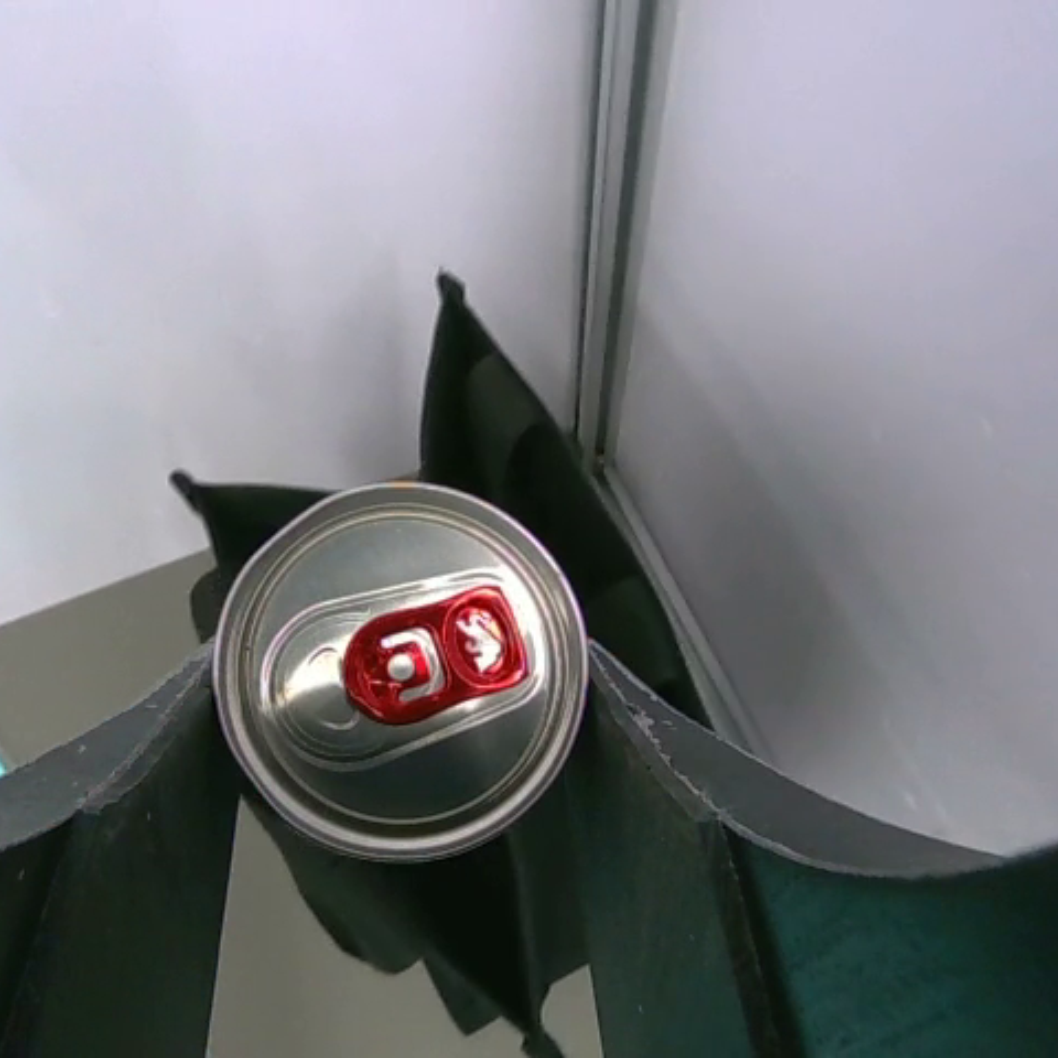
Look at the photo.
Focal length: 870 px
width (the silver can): 2.0 inches
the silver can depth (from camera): 4.7 inches
